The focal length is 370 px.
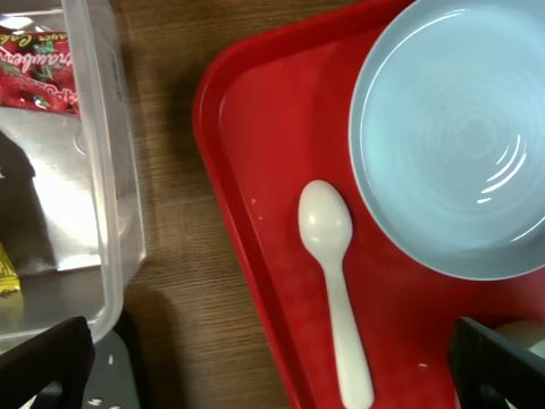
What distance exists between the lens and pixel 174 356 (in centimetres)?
24.3

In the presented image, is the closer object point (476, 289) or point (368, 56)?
point (368, 56)

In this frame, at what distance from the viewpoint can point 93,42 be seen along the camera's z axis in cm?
13.4

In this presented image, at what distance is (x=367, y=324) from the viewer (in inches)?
9.84

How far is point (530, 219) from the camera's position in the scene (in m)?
0.250

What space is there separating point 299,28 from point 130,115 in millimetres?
115

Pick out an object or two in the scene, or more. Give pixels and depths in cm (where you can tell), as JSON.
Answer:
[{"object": "clear bin", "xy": [105, 170]}, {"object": "white spoon", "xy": [329, 261], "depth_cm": 23.9}, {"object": "red wrapper", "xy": [1, 61], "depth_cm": 19.5}, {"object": "pale blue plate", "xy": [488, 136], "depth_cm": 24.6}]

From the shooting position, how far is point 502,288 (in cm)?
25.7

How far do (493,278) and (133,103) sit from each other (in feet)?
0.820

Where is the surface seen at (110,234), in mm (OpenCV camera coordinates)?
(-61, 11, 138)

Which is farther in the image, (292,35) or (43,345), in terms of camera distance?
(292,35)

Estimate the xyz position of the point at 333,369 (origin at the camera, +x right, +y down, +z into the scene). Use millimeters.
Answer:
(41, 112, 250)

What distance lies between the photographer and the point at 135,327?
0.240 m

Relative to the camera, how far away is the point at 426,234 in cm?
24.6

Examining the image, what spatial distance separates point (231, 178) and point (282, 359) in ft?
0.388

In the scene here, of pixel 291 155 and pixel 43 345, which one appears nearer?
pixel 43 345

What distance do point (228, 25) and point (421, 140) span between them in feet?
0.474

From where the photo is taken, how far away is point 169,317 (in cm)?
24.1
